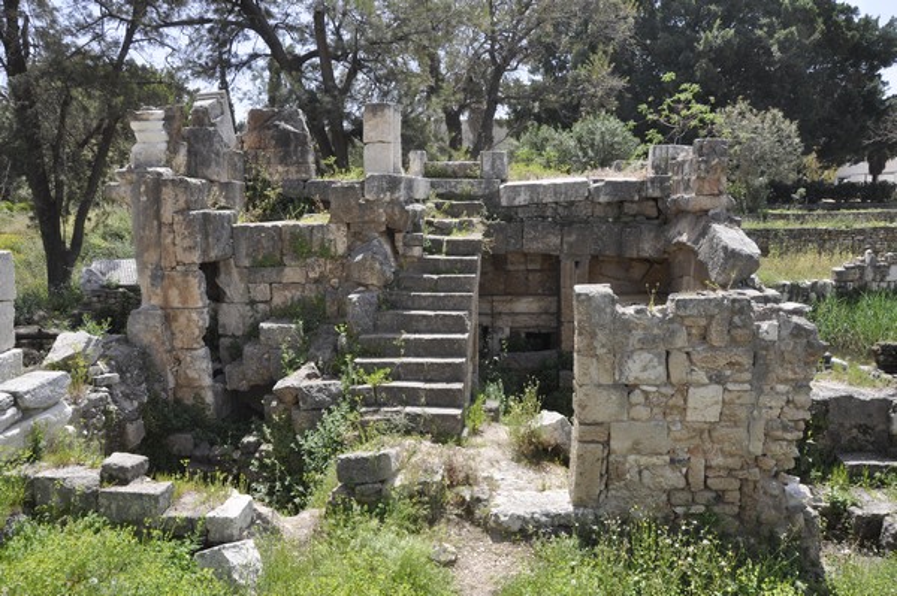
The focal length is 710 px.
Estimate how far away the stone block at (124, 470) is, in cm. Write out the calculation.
Opposite edges: (100, 468), (148, 468)
True size ≈ 38.6 cm
Size in the image = 148 - 100 = 48 px
Distance = focal length * true size / size in the image = 710 * 38.6 / 48 = 571.0 cm
